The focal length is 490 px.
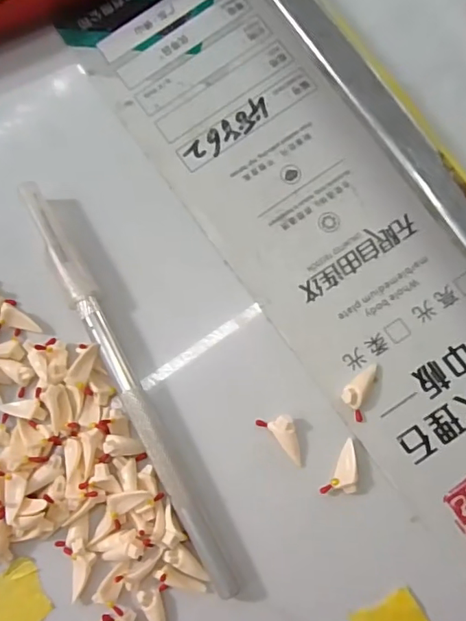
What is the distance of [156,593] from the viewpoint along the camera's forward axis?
0.453ft

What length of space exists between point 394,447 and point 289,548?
4.6cm

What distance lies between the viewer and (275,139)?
18.9 cm

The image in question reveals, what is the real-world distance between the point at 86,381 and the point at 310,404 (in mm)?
73

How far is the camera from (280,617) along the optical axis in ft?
0.464

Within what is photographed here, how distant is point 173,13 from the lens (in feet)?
0.657

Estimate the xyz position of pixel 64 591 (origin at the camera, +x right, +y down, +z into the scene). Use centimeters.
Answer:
(-5.3, 8.8, 13.7)

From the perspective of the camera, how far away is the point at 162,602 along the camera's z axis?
13.8cm

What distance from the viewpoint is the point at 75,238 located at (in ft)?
0.545

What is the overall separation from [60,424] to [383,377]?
10.5cm

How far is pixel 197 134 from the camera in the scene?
187mm

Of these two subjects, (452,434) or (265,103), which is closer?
(452,434)

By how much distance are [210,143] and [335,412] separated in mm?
103

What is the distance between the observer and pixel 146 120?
18.7 centimetres

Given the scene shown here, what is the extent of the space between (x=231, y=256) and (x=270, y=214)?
2.0cm

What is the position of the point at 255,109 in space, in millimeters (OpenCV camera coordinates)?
(6, -69, 192)

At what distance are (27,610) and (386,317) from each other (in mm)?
150

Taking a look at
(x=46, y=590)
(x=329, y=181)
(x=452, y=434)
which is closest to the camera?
(x=46, y=590)

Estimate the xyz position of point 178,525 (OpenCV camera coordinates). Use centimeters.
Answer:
(-1.7, 6.6, 14.2)

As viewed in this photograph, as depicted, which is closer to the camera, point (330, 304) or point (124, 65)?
point (330, 304)

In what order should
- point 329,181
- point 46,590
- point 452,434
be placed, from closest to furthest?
point 46,590, point 452,434, point 329,181

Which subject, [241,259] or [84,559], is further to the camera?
[241,259]

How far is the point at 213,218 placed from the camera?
0.585 ft
